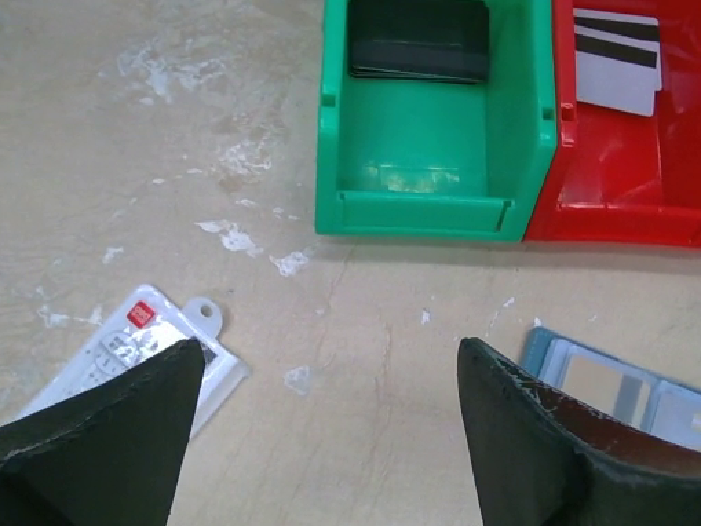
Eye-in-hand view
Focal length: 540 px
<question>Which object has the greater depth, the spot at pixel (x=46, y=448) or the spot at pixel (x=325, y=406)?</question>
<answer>spot at pixel (x=325, y=406)</answer>
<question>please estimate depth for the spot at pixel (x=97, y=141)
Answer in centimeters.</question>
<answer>33.0</answer>
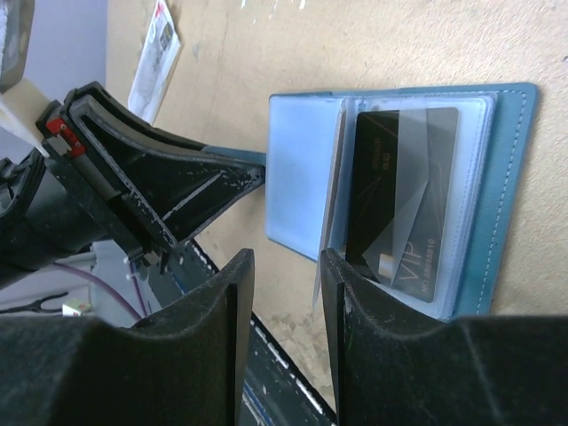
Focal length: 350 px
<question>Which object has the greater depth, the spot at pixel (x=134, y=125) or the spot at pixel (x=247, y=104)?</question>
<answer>spot at pixel (x=247, y=104)</answer>
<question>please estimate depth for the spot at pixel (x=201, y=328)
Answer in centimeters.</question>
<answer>6.5</answer>
